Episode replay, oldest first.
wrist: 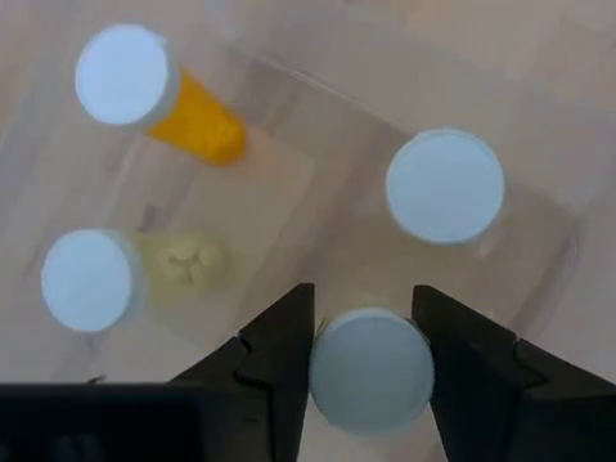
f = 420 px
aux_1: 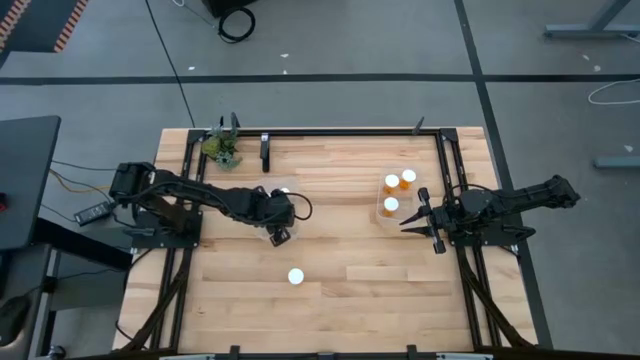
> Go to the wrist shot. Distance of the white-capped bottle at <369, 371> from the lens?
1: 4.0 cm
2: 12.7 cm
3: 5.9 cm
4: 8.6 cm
4
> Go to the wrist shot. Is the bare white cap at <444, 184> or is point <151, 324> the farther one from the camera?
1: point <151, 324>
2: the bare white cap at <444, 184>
1
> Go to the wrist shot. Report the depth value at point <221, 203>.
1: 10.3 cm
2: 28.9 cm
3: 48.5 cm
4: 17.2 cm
4
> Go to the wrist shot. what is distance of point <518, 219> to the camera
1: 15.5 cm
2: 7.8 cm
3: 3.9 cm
1
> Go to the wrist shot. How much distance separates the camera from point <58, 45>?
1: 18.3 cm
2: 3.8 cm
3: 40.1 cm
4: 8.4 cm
1
